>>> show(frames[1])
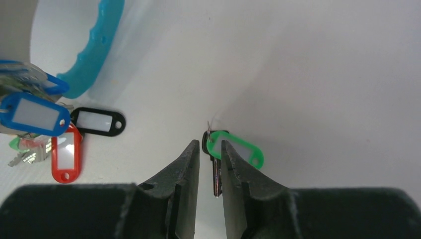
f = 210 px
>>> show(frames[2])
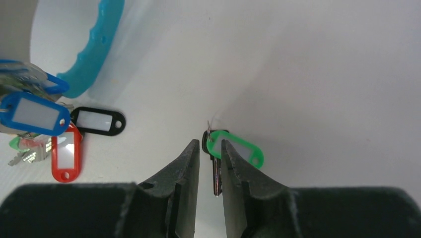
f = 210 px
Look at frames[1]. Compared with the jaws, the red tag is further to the left in the image.
